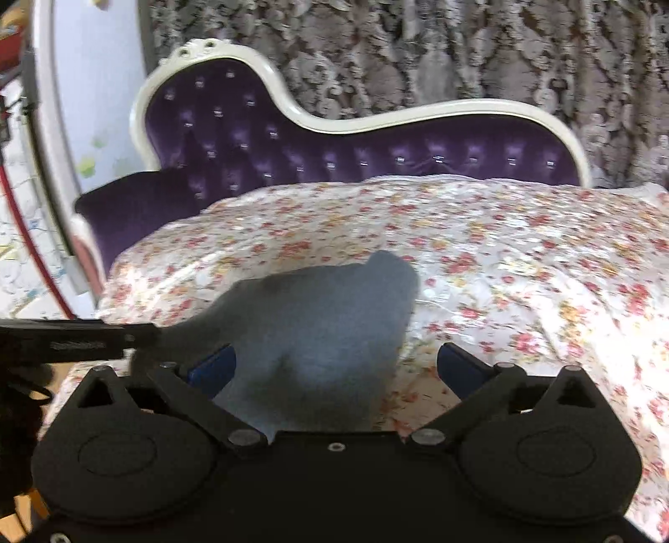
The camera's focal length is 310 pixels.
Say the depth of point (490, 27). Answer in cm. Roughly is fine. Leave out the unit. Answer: 49
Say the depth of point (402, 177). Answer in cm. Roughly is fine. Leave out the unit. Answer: 71
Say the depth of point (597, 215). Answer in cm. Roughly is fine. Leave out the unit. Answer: 40
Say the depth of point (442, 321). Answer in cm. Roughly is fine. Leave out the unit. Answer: 27
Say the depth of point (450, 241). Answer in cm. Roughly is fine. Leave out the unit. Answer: 41
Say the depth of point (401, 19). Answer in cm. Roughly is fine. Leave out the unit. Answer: 54
